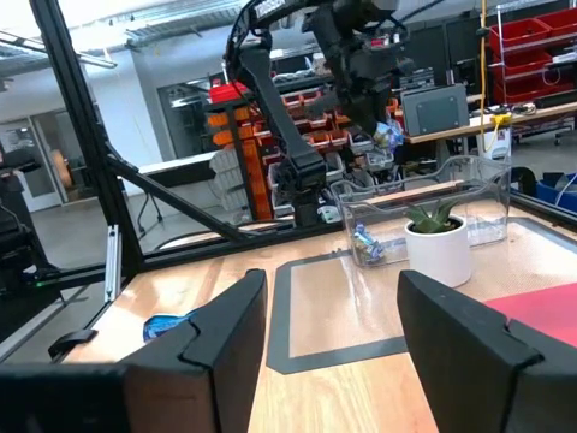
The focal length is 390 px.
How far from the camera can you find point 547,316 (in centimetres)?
30.4

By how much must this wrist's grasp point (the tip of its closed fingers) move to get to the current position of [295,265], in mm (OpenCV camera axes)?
(-1, 62, 545)

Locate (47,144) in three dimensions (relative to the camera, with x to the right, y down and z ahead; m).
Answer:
(-2.931, -0.871, 4.760)

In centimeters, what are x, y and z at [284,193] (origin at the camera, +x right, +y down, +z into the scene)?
(-0.8, -4.7, 78.5)

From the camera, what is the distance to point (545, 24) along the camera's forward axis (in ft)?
13.234

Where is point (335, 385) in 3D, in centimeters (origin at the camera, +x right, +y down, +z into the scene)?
(4.4, 15.6, 35.7)

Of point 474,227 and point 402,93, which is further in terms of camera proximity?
point 402,93

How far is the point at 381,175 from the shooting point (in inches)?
92.38

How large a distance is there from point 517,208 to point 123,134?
5229 mm

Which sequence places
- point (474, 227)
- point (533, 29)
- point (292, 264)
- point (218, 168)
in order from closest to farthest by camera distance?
point (474, 227), point (292, 264), point (218, 168), point (533, 29)

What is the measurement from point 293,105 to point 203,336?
7.341 ft

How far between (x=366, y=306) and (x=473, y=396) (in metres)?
0.420

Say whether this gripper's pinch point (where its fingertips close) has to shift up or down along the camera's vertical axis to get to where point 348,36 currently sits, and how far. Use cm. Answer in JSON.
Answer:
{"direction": "up", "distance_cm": 27.4}

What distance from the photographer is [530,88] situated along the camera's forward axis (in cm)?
416.0

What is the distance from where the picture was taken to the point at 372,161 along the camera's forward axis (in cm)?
230.4

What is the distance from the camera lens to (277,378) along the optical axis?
0.386 meters

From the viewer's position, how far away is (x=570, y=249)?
49.6 cm

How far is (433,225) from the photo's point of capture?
0.479 meters

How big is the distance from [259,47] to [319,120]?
1579 millimetres

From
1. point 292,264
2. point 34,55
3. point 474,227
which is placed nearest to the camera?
point 474,227

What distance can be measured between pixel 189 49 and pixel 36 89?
1879mm

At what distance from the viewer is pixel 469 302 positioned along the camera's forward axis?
0.081m

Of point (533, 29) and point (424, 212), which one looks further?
point (533, 29)

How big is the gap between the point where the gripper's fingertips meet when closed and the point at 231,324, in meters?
0.044

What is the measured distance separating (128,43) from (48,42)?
15.953 ft

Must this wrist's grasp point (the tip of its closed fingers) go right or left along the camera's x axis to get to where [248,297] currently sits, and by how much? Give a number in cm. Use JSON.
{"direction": "left", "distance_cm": 2.1}
